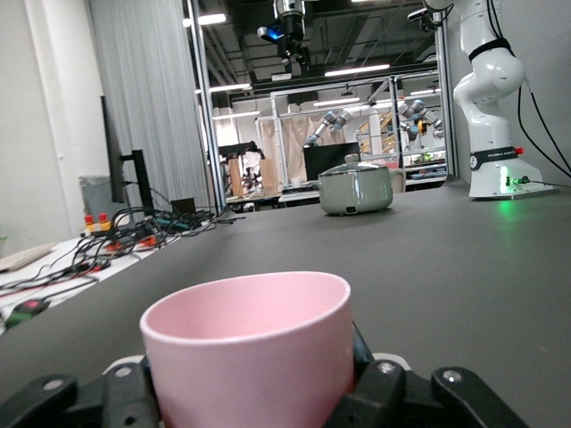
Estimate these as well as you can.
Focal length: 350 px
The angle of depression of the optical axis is 6°.
